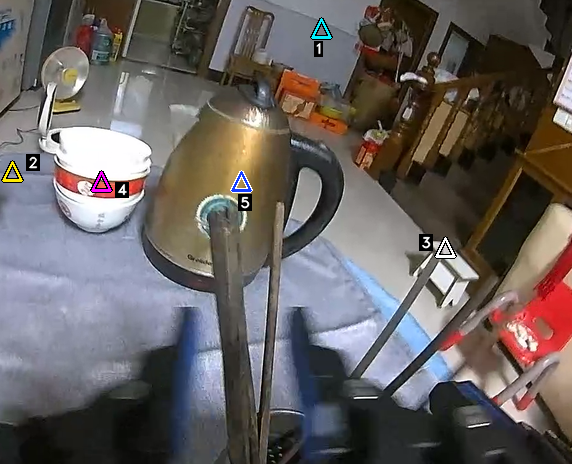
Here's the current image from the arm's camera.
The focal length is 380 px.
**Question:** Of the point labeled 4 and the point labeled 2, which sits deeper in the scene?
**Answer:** the point labeled 2

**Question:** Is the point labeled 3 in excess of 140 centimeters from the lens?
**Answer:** yes

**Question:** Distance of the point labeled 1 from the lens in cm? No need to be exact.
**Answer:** around 425 centimeters

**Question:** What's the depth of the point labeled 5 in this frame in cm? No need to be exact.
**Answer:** around 38 centimeters

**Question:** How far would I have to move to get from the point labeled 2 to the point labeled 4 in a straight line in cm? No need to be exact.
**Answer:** around 22 centimeters

